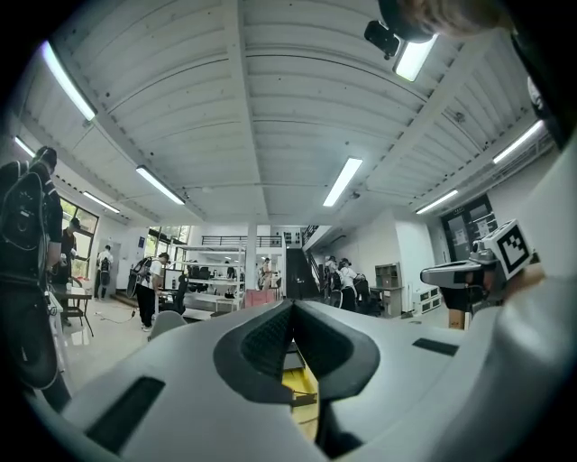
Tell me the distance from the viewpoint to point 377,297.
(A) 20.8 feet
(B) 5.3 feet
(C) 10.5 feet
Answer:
C
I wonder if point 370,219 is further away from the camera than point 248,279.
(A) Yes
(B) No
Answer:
A
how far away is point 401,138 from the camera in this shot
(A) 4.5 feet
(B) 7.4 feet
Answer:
A
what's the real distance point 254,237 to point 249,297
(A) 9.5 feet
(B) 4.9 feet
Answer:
B
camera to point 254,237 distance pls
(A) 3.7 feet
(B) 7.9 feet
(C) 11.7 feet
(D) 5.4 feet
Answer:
C
